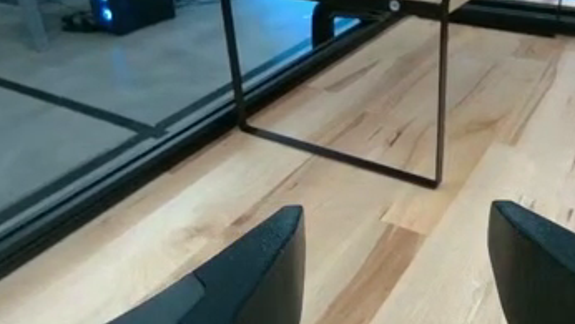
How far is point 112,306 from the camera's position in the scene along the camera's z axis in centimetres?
34.7

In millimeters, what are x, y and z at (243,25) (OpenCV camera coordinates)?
(-277, -883, 3496)

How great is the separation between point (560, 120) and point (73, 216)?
1.427 ft

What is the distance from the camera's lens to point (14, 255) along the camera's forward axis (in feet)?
1.269

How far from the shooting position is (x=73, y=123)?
248.9 cm

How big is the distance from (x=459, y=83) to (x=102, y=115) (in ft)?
7.251

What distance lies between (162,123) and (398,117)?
201.0cm

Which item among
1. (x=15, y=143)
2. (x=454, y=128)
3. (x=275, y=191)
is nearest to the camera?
(x=275, y=191)

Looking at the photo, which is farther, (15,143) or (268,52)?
(268,52)

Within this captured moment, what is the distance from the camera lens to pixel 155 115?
249.1cm

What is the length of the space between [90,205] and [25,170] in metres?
1.951

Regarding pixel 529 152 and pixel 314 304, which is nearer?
pixel 314 304

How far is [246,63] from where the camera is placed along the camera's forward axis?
9.689 feet

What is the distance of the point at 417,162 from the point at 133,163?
9.37 inches

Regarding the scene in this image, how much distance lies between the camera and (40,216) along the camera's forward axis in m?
0.412

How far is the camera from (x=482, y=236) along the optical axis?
1.200 feet

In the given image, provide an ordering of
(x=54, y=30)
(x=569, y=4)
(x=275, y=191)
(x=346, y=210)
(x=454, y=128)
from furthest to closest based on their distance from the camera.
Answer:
(x=54, y=30)
(x=569, y=4)
(x=454, y=128)
(x=275, y=191)
(x=346, y=210)

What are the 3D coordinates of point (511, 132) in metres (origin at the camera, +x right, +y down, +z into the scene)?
(0.209, -0.028, 0.484)

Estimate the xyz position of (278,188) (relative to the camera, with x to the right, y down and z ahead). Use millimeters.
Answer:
(-6, 21, 437)

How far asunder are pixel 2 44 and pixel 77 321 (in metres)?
3.603

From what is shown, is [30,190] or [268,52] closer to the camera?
[30,190]

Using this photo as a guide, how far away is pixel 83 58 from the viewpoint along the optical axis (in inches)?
124.03

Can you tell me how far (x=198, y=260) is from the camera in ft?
1.229
